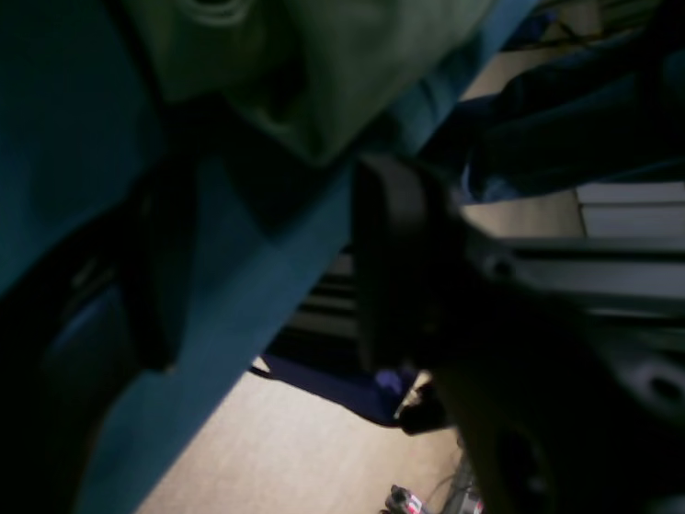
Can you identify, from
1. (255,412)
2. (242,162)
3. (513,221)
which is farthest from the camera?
(513,221)

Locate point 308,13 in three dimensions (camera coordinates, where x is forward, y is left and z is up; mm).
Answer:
(117, 8, 59)

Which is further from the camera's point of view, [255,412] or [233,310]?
[255,412]

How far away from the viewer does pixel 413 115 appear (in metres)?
0.220

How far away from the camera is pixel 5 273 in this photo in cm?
10.5

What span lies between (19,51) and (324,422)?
52.50 inches

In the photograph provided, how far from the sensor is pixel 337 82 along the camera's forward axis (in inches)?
5.03

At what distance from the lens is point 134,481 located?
13.2 cm

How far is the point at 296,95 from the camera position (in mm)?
138

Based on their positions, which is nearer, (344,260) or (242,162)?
(242,162)

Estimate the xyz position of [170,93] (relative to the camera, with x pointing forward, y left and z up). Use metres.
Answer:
(0.124, 0.045, 0.043)

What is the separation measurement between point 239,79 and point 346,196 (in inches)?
2.75

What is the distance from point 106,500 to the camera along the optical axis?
126mm

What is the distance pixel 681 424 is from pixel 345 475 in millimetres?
1489

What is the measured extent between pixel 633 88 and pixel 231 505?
3.726ft

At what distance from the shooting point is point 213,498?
1098 mm

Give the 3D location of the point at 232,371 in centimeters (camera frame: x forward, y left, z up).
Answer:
(15.5, 3.5, -3.5)

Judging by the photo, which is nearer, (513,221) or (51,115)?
(51,115)

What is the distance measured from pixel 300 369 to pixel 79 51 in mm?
302

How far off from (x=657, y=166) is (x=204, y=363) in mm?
894

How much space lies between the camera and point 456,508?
1.733 metres

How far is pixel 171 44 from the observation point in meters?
0.116

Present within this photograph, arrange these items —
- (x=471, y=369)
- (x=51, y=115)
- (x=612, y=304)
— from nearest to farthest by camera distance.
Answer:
(x=471, y=369) → (x=51, y=115) → (x=612, y=304)
